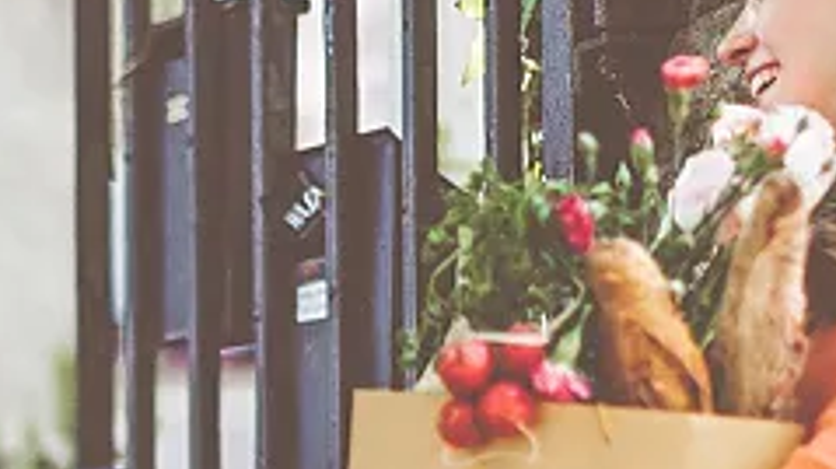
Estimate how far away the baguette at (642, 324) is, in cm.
225.8
